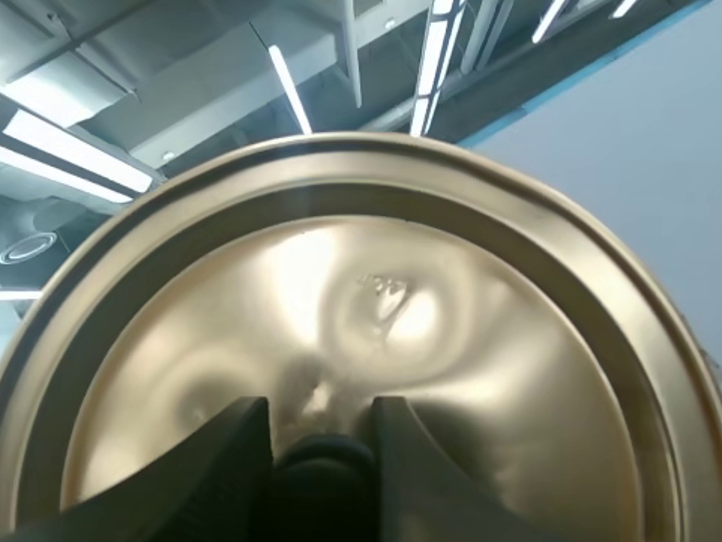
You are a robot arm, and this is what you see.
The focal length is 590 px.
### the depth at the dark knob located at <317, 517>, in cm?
11.1

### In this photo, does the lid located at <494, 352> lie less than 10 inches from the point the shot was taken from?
yes

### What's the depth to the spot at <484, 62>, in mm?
4446

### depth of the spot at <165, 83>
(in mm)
3044

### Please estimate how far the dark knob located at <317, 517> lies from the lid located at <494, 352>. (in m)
0.055

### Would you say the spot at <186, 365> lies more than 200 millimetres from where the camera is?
no

